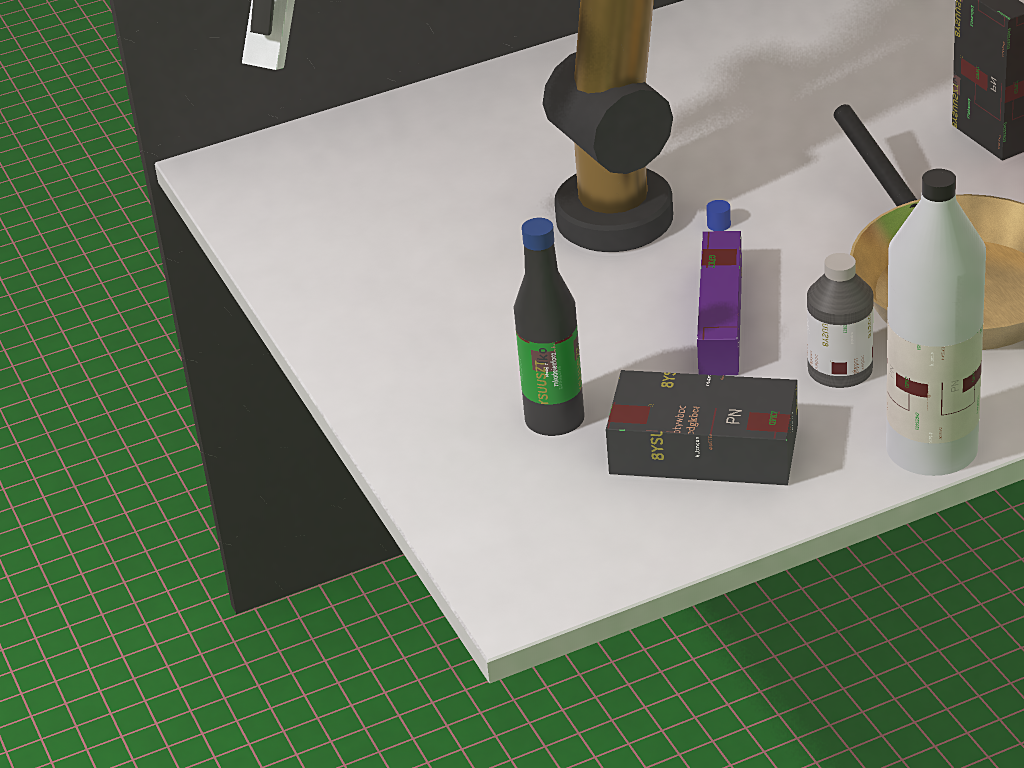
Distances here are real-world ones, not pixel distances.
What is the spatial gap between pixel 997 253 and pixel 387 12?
2.584 feet

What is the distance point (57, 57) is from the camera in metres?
4.64

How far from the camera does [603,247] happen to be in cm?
276.7

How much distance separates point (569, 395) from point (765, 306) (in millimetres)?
281

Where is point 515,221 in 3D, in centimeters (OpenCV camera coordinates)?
(0.4, -18.0, 283.6)

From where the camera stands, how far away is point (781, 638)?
3309mm

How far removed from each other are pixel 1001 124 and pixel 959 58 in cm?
9.1

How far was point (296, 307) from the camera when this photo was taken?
274.1 cm

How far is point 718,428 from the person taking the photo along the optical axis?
2433 mm

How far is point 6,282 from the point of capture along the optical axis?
4090 millimetres

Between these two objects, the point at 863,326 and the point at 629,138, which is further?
the point at 629,138

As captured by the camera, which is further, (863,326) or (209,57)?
(209,57)

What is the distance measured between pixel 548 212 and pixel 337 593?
0.81 m

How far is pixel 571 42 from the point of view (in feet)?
10.27

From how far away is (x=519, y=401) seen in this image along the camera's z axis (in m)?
2.58

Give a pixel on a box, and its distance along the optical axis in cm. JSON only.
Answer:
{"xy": [720, 303], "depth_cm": 260.7}

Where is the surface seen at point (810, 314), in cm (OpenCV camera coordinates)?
(29.5, -6.9, 252.7)

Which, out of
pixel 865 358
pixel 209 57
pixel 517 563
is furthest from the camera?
pixel 209 57
